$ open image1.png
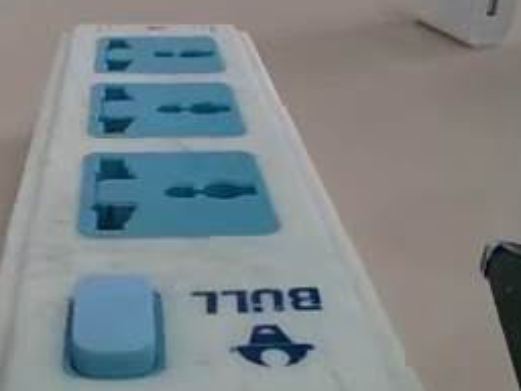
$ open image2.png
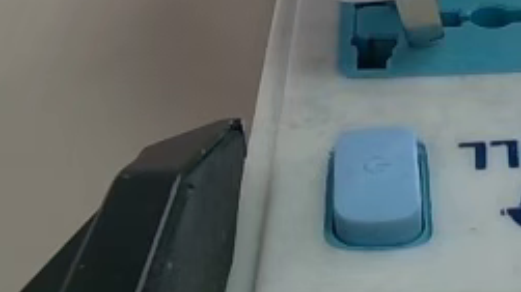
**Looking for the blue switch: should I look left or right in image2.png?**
right

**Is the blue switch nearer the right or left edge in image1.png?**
left

